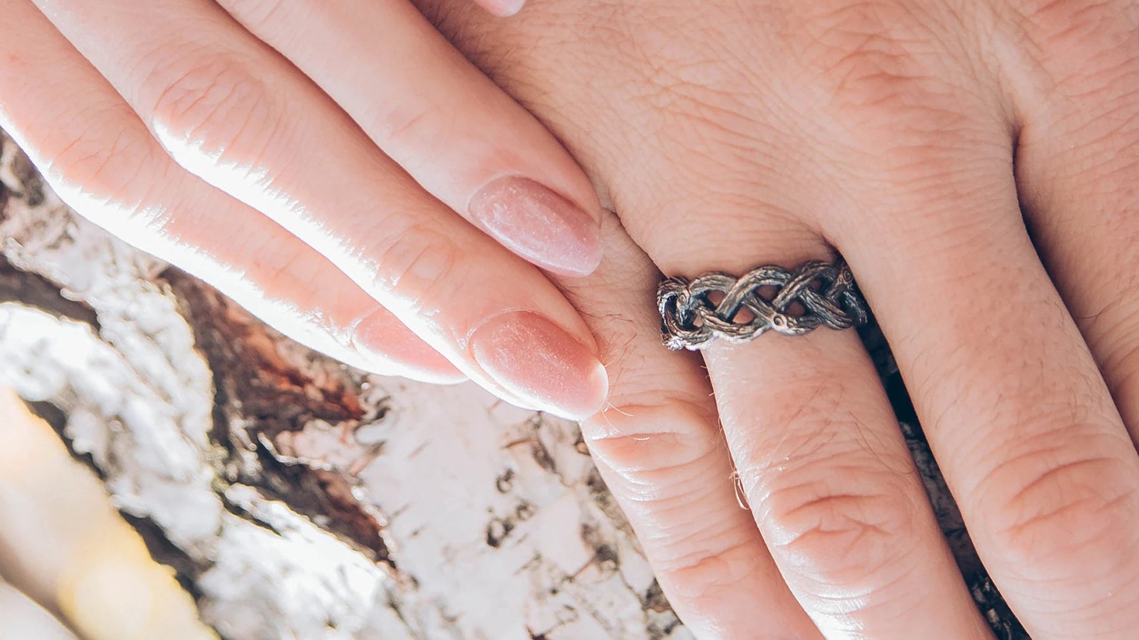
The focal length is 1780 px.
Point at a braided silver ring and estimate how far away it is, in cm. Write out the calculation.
Location: (759, 302)
Opposite edges: (660, 314), (858, 293)
Span in the image = √((858 - 660)² + (314 - 293)²) = 199 px
Real span ≈ 2.2 cm
Depth = focal length · real span / span in the image = 1780 · 2.2 / 199 = 19.7 cm
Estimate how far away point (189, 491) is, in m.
0.248
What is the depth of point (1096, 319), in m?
0.194
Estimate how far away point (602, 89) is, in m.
0.196
